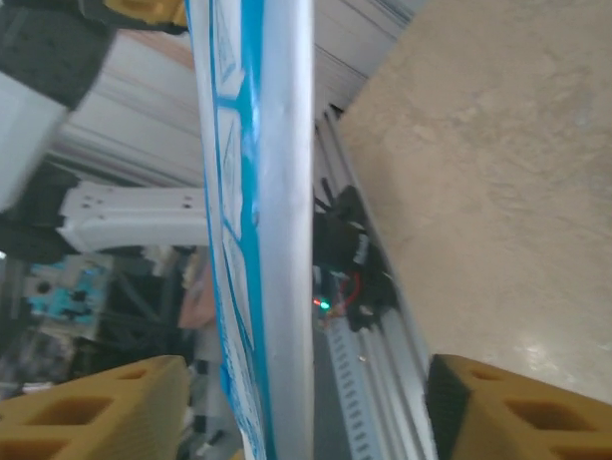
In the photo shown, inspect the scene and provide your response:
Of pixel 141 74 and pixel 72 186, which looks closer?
pixel 72 186

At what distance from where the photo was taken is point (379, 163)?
20.35 inches

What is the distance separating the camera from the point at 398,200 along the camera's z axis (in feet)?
1.512

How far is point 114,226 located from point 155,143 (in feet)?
1.085

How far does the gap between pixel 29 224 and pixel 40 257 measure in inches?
1.45

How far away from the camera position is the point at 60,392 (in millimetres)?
71

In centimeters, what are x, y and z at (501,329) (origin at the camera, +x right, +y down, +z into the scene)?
(15.3, 7.8, 30.4)

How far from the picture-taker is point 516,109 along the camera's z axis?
35.5cm

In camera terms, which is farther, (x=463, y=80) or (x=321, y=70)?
(x=321, y=70)

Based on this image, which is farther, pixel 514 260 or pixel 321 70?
pixel 321 70

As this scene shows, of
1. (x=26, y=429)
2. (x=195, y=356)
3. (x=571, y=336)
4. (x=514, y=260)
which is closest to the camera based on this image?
(x=26, y=429)

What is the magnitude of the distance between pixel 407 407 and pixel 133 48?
58.9 cm

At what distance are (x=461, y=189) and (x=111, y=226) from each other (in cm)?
34.9

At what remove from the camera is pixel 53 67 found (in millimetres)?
229

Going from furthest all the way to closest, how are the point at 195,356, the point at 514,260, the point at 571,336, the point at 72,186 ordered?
the point at 195,356 → the point at 72,186 → the point at 514,260 → the point at 571,336

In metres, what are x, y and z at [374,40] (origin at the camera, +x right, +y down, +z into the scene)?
(0.110, -0.304, 0.629)

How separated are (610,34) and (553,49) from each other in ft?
0.144

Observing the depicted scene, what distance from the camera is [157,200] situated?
0.401 meters

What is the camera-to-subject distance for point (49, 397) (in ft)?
0.227

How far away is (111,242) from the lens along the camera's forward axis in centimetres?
40.7

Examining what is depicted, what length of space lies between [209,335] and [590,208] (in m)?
0.751

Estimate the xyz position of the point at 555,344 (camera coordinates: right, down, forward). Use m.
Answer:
(0.172, 0.079, 0.267)

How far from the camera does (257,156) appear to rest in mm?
50
